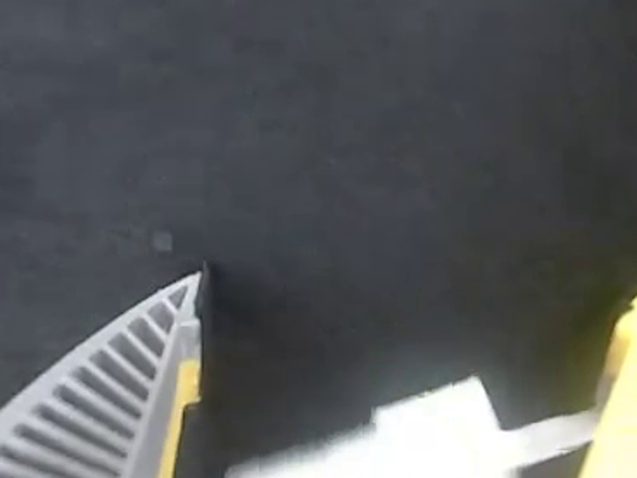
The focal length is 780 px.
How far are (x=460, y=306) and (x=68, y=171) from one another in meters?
0.07

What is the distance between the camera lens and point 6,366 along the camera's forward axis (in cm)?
13.4

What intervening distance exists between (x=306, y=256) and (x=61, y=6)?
2.17 inches

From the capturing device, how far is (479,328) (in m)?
0.13

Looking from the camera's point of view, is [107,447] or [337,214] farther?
[337,214]

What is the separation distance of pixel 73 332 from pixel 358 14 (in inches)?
2.77

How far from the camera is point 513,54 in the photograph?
12.0cm

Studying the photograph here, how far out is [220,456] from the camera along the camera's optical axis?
0.456 ft

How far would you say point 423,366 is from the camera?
0.14 meters

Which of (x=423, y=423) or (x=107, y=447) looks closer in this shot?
(x=107, y=447)

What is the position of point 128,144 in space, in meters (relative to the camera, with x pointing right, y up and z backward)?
(-0.030, 0.015, -0.124)

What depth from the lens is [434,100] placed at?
122mm

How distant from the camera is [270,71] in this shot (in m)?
0.12

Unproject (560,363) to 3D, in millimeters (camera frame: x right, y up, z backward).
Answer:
(41, -21, -135)

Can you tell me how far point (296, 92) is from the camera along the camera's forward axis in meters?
0.12

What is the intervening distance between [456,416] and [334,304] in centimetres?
2.8

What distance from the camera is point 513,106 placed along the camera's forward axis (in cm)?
12.3

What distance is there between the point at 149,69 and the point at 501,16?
0.06 metres

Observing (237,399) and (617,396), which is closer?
(617,396)

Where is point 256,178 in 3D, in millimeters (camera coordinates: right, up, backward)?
(-10, 10, -126)
